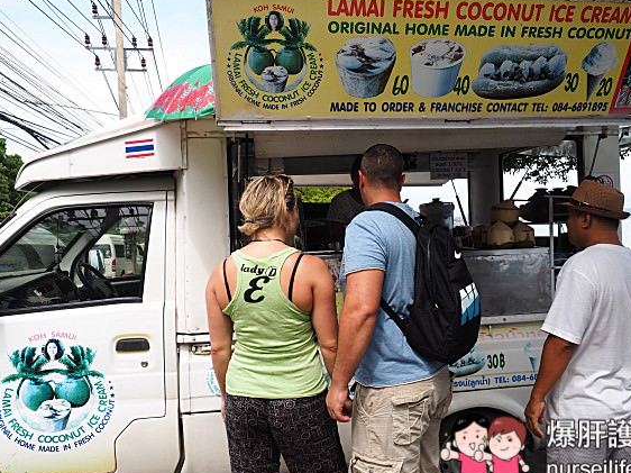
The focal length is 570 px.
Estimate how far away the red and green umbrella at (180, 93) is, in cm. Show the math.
Opposite edges: (146, 111), (213, 111)
Actual span ≈ 35.5 cm
Span in pixels = 213 − 146 = 67 px
Distance from the camera = focal length × actual span / span in pixels = 570 × 35.5 / 67 = 302.0 cm
